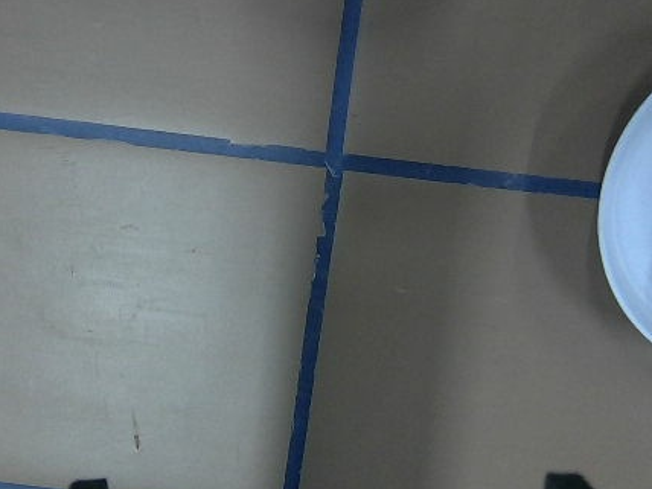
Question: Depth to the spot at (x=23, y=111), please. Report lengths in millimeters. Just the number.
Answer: 409

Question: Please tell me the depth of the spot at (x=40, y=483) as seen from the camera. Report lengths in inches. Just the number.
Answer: 18.0

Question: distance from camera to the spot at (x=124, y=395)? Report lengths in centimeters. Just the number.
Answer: 44.8

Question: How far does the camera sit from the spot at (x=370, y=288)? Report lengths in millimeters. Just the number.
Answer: 442

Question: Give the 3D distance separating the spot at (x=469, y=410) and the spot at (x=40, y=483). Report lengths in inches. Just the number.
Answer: 11.3

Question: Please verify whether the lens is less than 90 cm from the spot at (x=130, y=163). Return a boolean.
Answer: true

